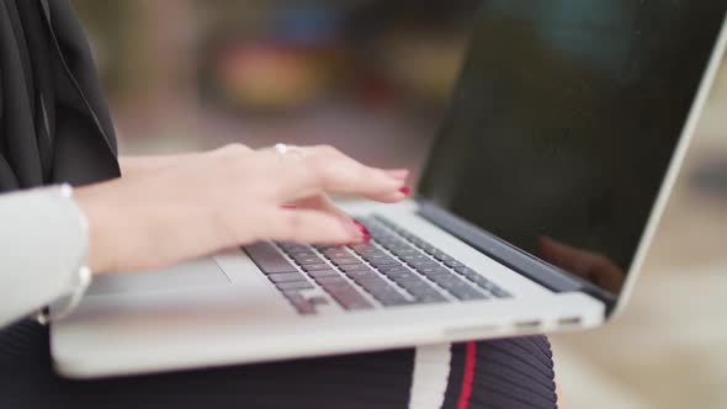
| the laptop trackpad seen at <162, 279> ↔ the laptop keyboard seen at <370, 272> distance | 0.112 m |
